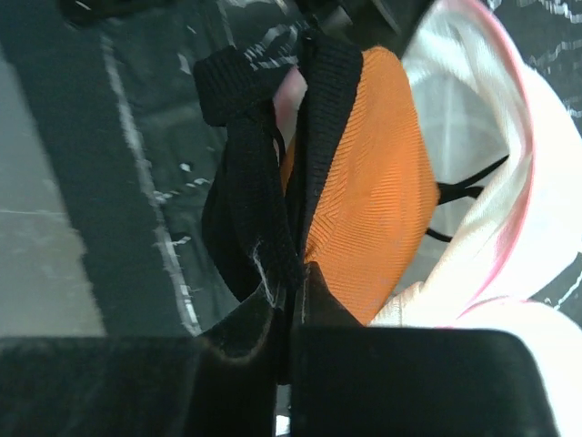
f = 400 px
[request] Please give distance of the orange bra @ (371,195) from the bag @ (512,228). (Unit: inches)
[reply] 3.1 inches.
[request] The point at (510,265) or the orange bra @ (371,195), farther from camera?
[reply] The point at (510,265).
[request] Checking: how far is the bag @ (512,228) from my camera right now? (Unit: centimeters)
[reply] 18.1 centimeters.
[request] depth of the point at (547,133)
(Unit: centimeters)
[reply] 18.3 centimeters.
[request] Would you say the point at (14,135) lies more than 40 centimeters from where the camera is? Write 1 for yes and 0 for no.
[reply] 0
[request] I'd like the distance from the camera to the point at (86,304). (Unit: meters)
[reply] 0.254 meters.
